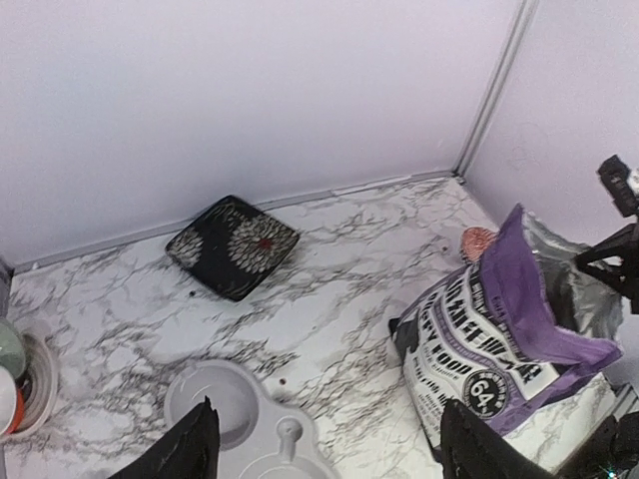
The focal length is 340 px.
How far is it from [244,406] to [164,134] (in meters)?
0.461

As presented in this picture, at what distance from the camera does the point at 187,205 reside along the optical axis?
2.129ft

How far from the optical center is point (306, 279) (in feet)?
1.969

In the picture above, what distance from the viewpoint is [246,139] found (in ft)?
1.955

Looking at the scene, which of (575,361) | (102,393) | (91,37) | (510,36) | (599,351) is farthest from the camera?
(510,36)

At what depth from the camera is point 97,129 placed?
449 mm

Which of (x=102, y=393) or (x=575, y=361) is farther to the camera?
(x=102, y=393)

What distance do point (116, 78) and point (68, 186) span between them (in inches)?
8.91

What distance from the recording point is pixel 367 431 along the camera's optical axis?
1.440 feet

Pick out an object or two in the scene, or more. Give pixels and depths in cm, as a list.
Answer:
- bowl (230, 413): 43.2 cm

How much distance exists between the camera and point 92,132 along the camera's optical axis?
1.468 feet

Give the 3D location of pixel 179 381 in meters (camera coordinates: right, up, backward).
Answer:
(-0.201, -0.185, -0.407)

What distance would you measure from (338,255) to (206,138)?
33.1 centimetres

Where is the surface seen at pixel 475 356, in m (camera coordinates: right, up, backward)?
(0.154, -0.114, -0.311)

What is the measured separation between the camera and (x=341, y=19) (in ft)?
1.585

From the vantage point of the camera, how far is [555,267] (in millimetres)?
314

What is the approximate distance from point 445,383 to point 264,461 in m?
0.244

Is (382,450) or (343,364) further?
(343,364)
